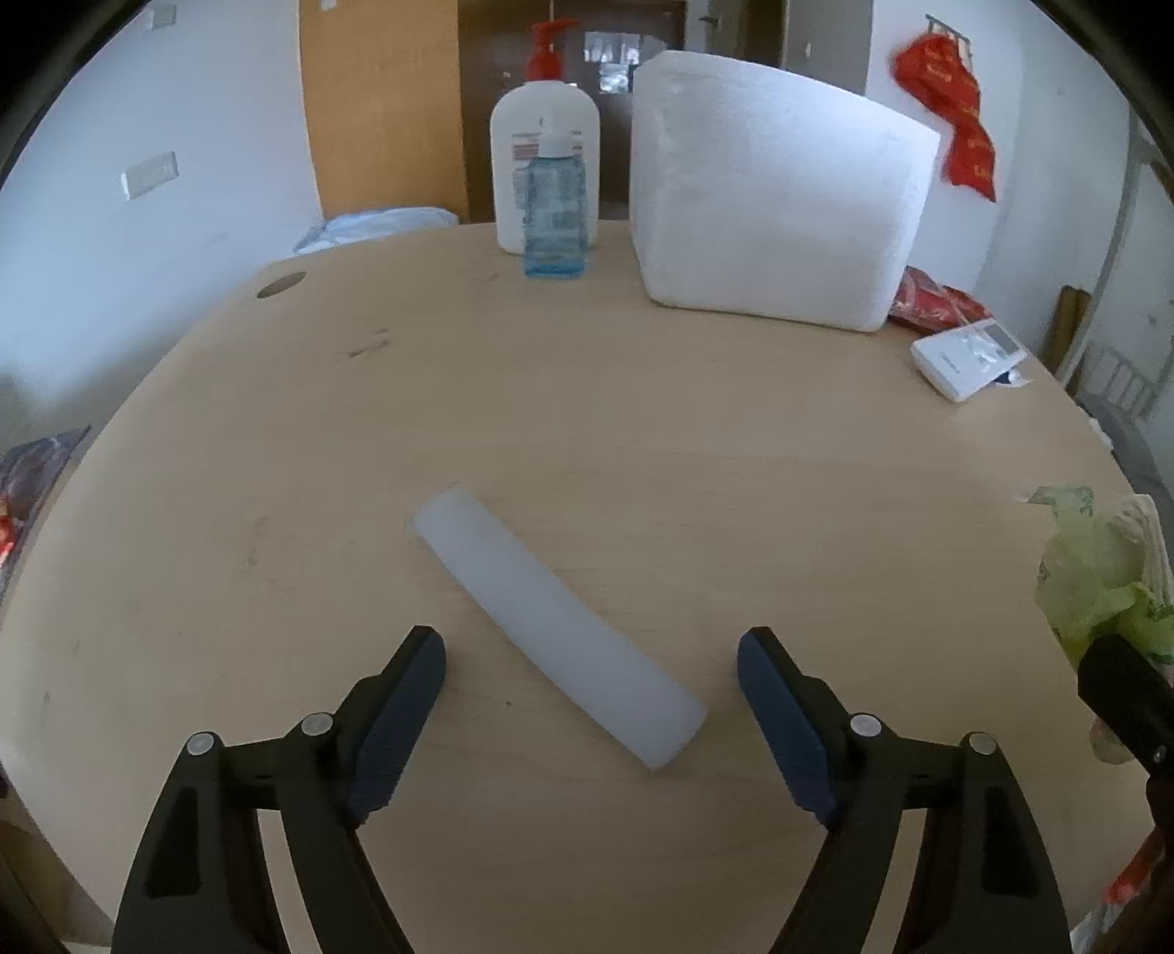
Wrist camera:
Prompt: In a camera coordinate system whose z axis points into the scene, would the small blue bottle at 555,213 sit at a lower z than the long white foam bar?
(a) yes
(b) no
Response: (b)

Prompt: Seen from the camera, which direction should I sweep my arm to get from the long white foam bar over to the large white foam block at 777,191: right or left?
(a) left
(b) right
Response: (b)

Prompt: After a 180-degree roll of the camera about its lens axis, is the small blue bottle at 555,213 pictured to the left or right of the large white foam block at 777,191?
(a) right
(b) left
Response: (a)

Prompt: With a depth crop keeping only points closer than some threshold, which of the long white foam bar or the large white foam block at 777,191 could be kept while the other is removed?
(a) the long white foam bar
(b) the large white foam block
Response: (a)

